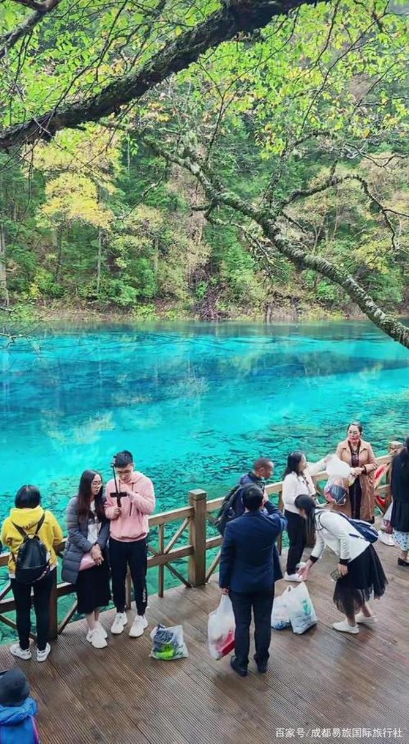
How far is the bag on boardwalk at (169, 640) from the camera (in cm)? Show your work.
Opposite edges: (150, 651), (188, 651)
True size ~ 26.6 cm
Size in the image = 188 - 150 = 38 px
Focal length ~ 480 px
Depth = focal length * true size / size in the image = 480 * 26.6 / 38 = 336.0 cm
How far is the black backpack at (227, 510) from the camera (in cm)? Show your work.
Opposite edges: (240, 484), (222, 536)
True size ~ 40.8 cm
Size in the image = sqrt((240 - 222)**2 + (536 - 484)**2) = 55 px
Depth = focal length * true size / size in the image = 480 * 40.8 / 55 = 356.1 cm
